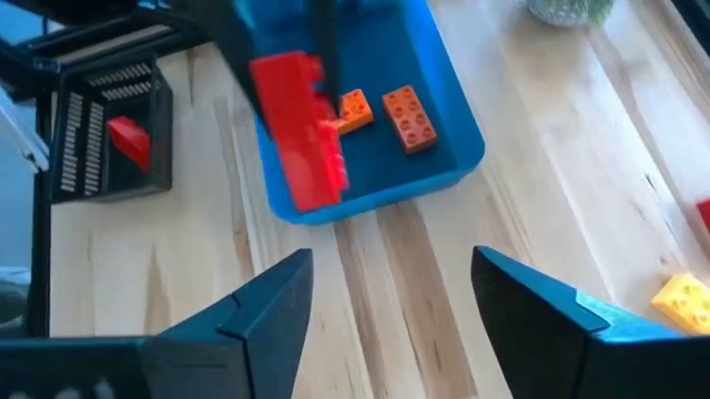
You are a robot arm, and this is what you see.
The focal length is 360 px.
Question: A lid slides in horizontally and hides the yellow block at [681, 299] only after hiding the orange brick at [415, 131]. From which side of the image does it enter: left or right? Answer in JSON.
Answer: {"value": "left"}

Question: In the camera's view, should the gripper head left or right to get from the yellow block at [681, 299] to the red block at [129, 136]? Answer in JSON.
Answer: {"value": "left"}

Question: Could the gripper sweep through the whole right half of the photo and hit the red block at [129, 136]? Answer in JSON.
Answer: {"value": "no"}

